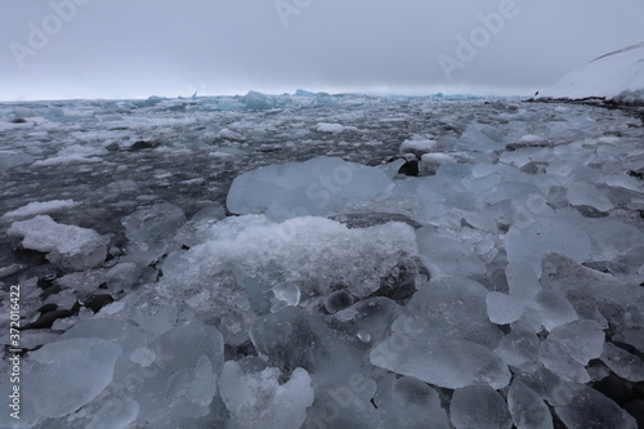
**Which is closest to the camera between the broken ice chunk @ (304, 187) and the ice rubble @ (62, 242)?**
The ice rubble is closer to the camera.

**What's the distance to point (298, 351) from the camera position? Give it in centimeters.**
It's 102.3 cm away.

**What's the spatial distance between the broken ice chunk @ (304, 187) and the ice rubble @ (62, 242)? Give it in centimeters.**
Looks like 104.6 cm.

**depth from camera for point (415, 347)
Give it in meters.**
1.010 m or so.

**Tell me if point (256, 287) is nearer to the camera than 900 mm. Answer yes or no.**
no

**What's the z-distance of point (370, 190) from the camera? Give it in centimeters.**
About 205.6 cm.

